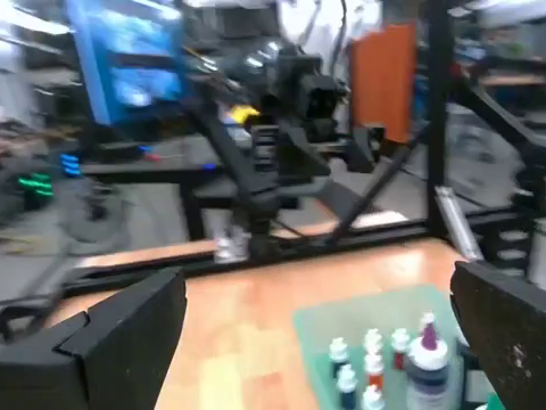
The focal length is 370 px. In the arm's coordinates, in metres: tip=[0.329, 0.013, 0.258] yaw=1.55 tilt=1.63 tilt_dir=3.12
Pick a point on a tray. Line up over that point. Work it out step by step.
Tray: pixel (313, 325)
Where the gripper would land: below the picture
Error right in the picture: about 0.001 m
Error up in the picture: about 0.329 m
Picture right, in the arm's axes = (cos(yaw), sin(yaw)) = (cos(1.55), sin(1.55)) = (0.021, 1.000)
Picture up, in the arm's axes = (-sin(yaw), cos(yaw)) = (-1.000, 0.021)
Move = error right * picture right + error up * picture up = 0.001 * (0.021, 1.000) + 0.329 * (-1.000, 0.021) = (-0.329, 0.008) m
Goal = tip + move = (0.329, 0.013) + (-0.329, 0.008) = (0.000, 0.021) m
Length of the move = sqrt((-0.329)^2 + 0.008^2) = 0.329 m
Lined up before the move (within 0.02 m)? 0.329 >= 0.02, so no
